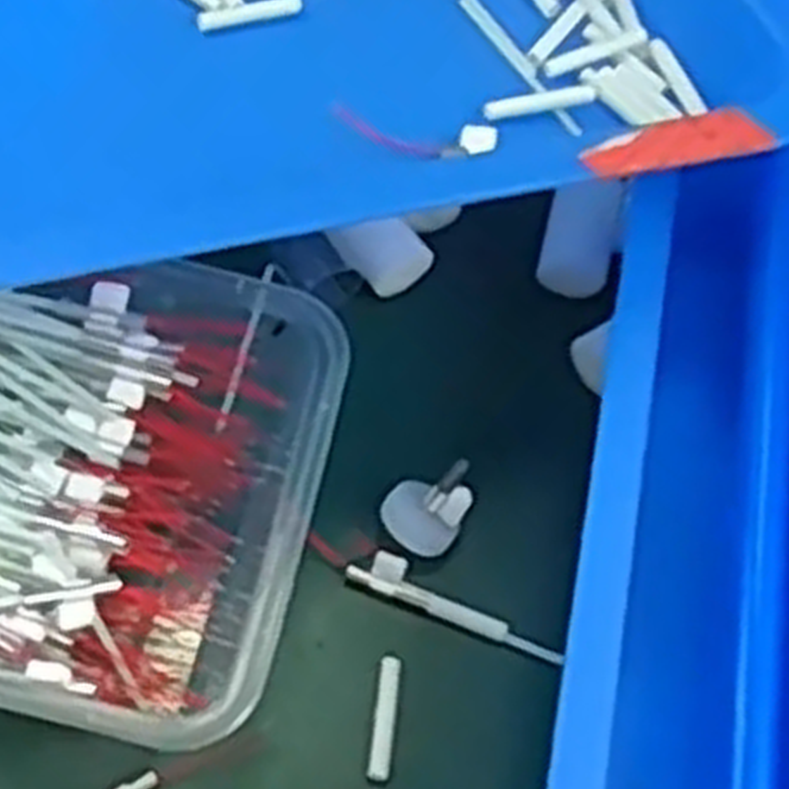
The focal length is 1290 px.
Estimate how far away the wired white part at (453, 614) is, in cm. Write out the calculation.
Edge pixels: (323, 550), (562, 656)
Physical span: about 7.0 cm
Apparent span = sqrt((562 - 323)^2 + (656 - 550)^2) = 261 px
Distance from the camera = focal length * physical span / apparent span = 1290 * 7.0 / 261 = 34.6 cm
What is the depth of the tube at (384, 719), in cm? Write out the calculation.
Edge pixels: (392, 654), (377, 784)
Physical span: about 3.3 cm
Apparent span = sqrt((392 - 377)^2 + (784 - 654)^2) = 131 px
Distance from the camera = focal length * physical span / apparent span = 1290 * 3.3 / 131 = 32.5 cm
